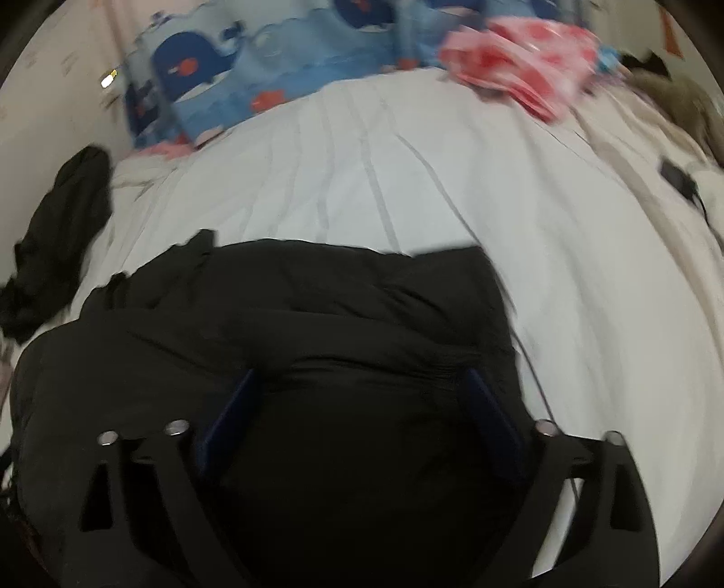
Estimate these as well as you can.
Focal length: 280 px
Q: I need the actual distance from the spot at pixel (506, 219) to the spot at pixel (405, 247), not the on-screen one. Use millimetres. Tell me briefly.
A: The distance from the spot at pixel (506, 219) to the spot at pixel (405, 247) is 90 millimetres.
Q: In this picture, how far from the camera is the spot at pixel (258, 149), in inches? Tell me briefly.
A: From where the picture was taken, the spot at pixel (258, 149) is about 18.2 inches away.
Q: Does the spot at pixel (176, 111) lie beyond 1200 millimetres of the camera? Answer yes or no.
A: no
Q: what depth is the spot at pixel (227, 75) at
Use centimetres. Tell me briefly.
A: From the viewpoint of this photo, the spot at pixel (227, 75) is 52.6 centimetres away.
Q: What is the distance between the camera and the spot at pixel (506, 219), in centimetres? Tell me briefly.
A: The spot at pixel (506, 219) is at a depth of 20.1 centimetres.
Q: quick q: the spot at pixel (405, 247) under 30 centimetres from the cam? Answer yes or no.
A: yes
